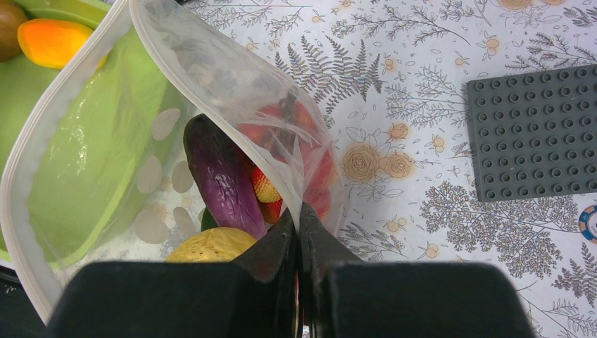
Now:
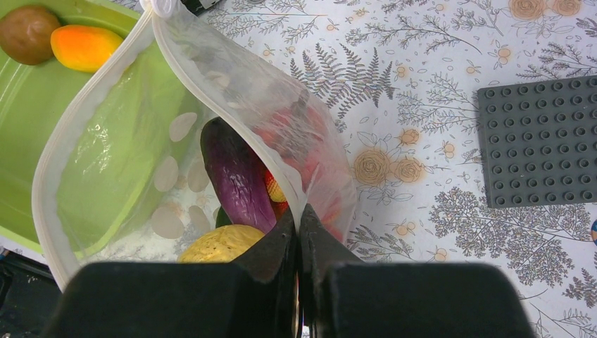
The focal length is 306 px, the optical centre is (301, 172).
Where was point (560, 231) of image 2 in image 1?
[548, 223]
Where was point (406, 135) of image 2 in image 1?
[395, 130]
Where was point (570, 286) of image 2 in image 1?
[559, 277]
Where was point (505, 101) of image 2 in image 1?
[495, 93]
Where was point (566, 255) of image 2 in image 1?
[555, 247]
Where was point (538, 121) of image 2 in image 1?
[527, 113]
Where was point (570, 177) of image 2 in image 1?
[559, 169]
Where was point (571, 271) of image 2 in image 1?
[559, 262]
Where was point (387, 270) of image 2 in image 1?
on the gripper
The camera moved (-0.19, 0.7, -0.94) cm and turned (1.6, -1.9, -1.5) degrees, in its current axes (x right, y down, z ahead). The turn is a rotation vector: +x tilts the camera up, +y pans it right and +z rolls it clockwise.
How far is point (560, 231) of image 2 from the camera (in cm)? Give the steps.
In image 1: (548, 223)
Lens distortion: small
With the camera's turn undone = (548, 223) rotated by (-1.6, 1.9, 1.5) degrees = (565, 240)
Disparity in y = 240 − 231 = 9 px, too small to triangulate
Estimated depth ≈ 31.0 cm
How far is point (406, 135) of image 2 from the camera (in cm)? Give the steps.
In image 1: (395, 130)
Lens distortion: small
With the camera's turn undone = (395, 130) rotated by (-1.6, 1.9, 1.5) degrees = (407, 141)
Disparity in y = 141 − 135 = 6 px, too small to triangulate
Estimated depth ≈ 35.1 cm
